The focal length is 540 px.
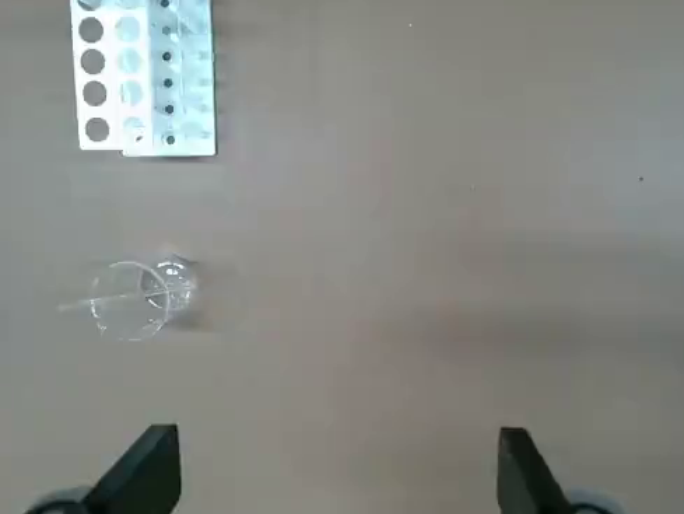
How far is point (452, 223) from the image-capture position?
0.598 meters

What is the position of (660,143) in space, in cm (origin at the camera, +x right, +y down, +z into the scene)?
(35.1, -12.5, 57.5)

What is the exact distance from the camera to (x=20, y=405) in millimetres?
652

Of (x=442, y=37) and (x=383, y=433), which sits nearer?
(x=442, y=37)

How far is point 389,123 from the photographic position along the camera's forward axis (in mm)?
591

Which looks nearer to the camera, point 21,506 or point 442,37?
point 442,37

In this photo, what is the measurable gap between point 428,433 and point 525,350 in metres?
0.147

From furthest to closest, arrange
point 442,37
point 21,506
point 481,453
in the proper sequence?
point 21,506
point 481,453
point 442,37

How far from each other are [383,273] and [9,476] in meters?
0.508

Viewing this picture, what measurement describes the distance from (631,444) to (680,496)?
89 mm

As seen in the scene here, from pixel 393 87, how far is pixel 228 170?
7.96 inches

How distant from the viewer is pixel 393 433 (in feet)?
2.056

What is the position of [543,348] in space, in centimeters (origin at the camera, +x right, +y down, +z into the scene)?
(23.0, 10.4, 60.6)

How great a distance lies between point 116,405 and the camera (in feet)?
2.113

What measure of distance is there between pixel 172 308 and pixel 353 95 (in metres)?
0.310

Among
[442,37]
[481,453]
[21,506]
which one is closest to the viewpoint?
[442,37]

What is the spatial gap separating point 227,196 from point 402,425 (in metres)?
0.327

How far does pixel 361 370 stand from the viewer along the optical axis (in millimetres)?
621

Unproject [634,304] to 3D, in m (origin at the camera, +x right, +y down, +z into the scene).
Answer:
(0.331, 0.054, 0.594)

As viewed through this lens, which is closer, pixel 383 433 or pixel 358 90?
pixel 358 90

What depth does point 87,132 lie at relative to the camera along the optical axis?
516 mm

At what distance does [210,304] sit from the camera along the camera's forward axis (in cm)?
62.5

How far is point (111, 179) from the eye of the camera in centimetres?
61.7
